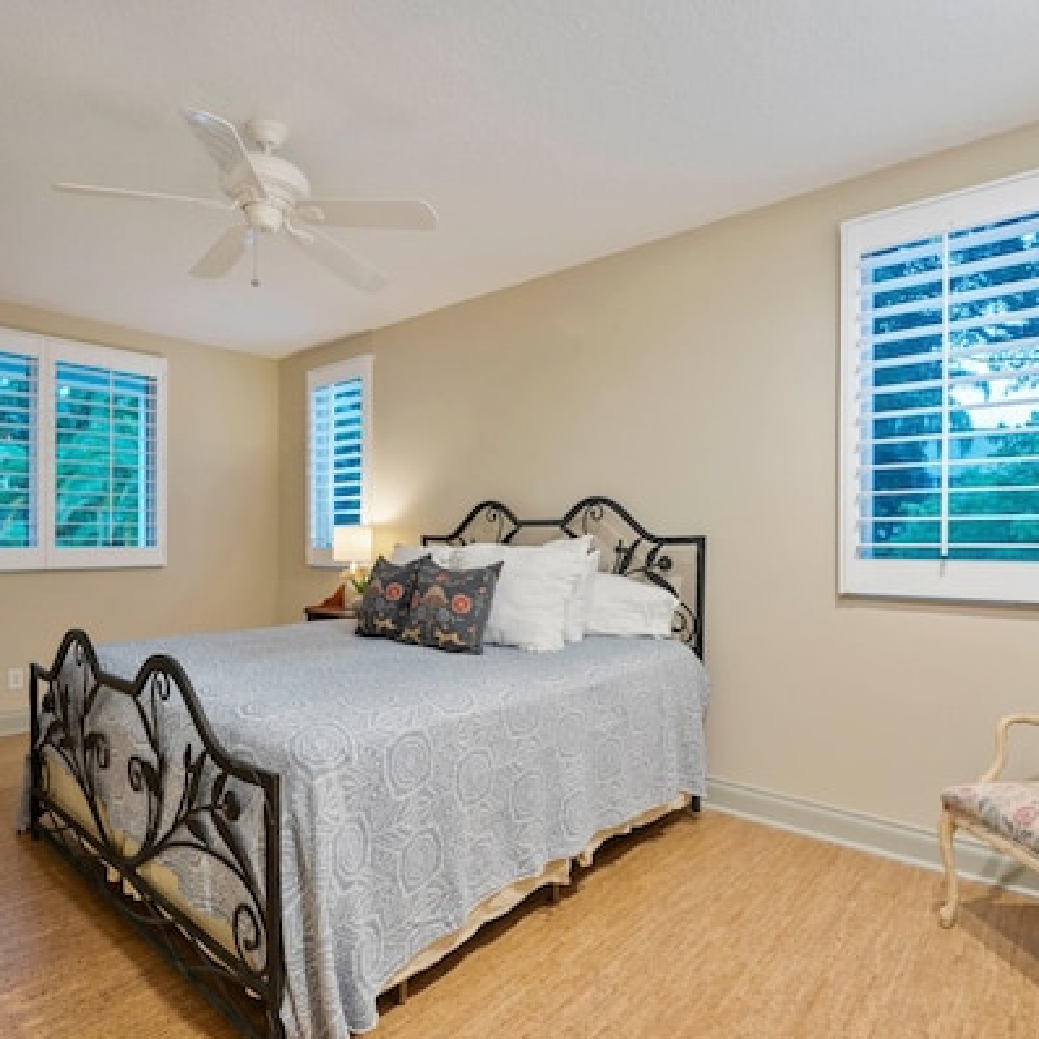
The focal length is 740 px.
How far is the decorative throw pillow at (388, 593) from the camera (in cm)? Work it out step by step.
Opposite edges: (395, 563), (375, 638)
Real span ≈ 34.4 cm
Span in pixels = sqrt((395 - 375)^2 + (638 - 563)^2) = 78 px
Distance from the camera = focal length * real span / span in pixels = 740 * 34.4 / 78 = 326.4 cm
